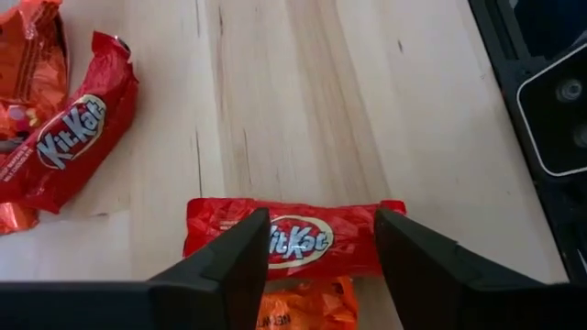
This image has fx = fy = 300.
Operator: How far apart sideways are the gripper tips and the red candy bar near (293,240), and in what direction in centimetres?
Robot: Left: 1.1 centimeters
